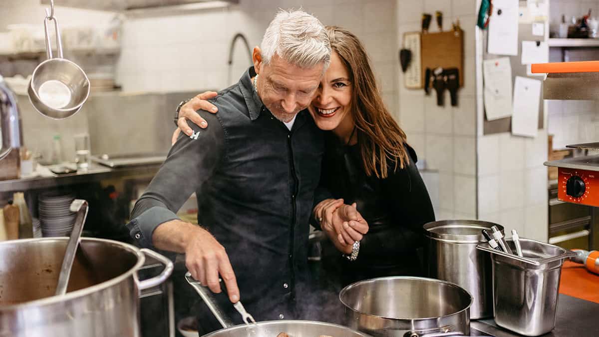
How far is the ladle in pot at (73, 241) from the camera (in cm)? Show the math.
Opposite edges: (80, 199), (63, 294)
True span ≈ 19.1 cm
Span in pixels = √((80 − 63)² + (294 − 199)²) = 97 px
Focal length ≈ 570 px
Depth = focal length × true span ÷ span in pixels = 570 × 19.1 ÷ 97 = 112.2 cm
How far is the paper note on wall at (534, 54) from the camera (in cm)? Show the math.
Opposite edges: (521, 52), (548, 52)
True span ≈ 21.5 cm
Span in pixels = 548 − 521 = 27 px
Depth = focal length × true span ÷ span in pixels = 570 × 21.5 ÷ 27 = 453.9 cm
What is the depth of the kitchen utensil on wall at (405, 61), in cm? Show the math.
Opposite edges: (403, 47), (403, 72)
True span ≈ 20.0 cm
Span in pixels = 72 − 47 = 25 px
Depth = focal length × true span ÷ span in pixels = 570 × 20.0 ÷ 25 = 456.0 cm
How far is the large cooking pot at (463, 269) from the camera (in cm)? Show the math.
Opposite edges: (471, 220), (471, 319)
True span ≈ 29.5 cm
Span in pixels = 319 − 220 = 99 px
Depth = focal length × true span ÷ span in pixels = 570 × 29.5 ÷ 99 = 169.8 cm
